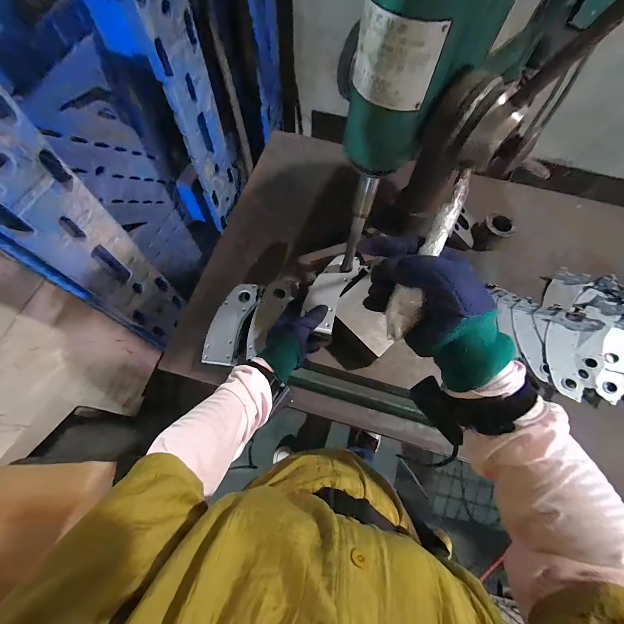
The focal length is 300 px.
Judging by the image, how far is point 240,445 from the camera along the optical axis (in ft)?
1.398

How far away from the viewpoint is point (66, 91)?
543 millimetres

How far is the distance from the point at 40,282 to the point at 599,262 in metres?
1.399

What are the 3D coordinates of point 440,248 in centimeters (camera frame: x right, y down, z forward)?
(12.3, -6.1, 28.5)

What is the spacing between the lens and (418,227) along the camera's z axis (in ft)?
2.289

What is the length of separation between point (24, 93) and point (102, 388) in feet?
2.612

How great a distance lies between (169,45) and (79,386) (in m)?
0.890

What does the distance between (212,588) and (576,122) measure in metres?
1.580

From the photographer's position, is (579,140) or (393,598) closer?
(393,598)

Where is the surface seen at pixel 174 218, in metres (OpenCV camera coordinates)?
(-0.436, -0.295, 0.948)

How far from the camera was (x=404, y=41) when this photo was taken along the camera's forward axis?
0.709ft

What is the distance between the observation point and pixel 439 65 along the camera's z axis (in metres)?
0.237

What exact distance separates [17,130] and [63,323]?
51.7cm

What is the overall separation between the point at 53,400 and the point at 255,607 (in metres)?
0.901

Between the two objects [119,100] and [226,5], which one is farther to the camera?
[226,5]

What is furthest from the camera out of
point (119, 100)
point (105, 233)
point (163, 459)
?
point (119, 100)

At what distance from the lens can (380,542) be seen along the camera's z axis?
238mm

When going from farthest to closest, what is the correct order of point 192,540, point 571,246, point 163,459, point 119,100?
point 571,246
point 119,100
point 163,459
point 192,540

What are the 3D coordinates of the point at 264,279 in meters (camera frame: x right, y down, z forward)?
(-0.119, -0.081, 0.740)

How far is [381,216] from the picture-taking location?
712 mm

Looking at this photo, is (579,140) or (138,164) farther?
(579,140)

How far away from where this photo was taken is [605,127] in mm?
1021

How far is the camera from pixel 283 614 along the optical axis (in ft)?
0.601
